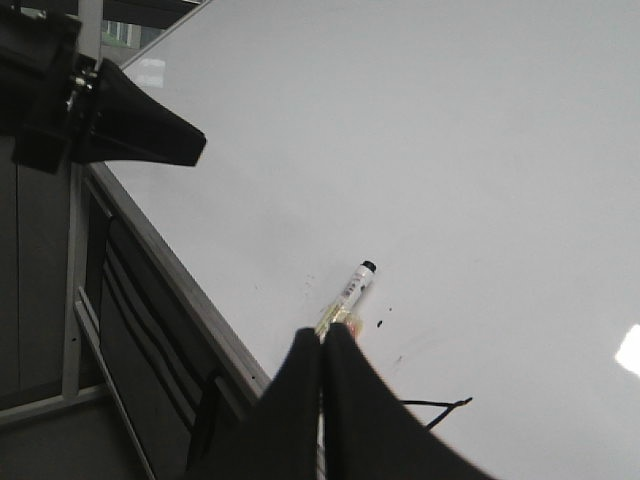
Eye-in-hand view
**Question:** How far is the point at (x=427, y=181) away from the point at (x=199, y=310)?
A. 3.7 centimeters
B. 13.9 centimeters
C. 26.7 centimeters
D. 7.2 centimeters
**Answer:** C. 26.7 centimeters

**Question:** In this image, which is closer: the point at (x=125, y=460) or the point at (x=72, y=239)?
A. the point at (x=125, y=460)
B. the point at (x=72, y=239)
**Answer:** B. the point at (x=72, y=239)

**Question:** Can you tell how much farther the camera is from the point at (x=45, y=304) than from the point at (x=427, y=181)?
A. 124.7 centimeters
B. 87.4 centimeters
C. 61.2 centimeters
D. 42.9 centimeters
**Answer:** C. 61.2 centimeters

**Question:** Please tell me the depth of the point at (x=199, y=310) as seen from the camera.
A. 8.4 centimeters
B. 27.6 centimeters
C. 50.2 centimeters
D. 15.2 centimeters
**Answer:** C. 50.2 centimeters

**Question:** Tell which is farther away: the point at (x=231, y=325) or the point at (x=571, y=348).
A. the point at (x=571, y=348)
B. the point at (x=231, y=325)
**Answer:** B. the point at (x=231, y=325)

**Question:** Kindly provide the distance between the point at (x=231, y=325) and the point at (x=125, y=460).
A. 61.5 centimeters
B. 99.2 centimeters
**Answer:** B. 99.2 centimeters

